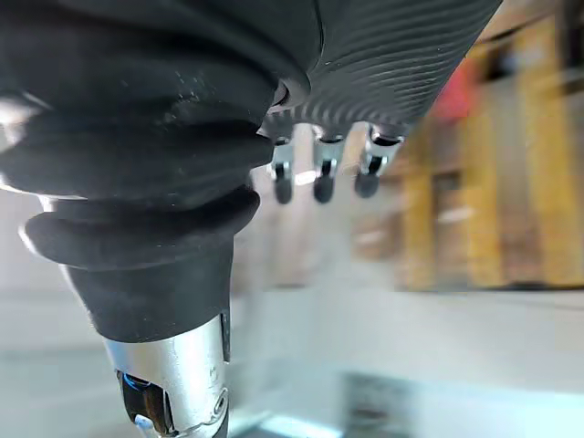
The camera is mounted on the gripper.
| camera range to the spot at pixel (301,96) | 3 in |
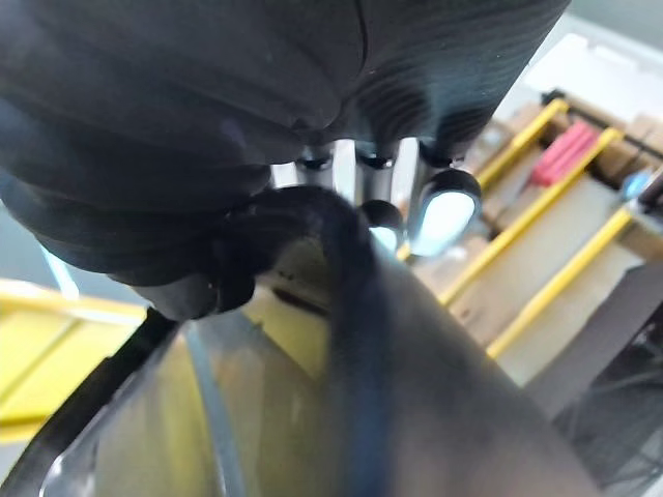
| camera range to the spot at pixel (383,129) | 4 in |
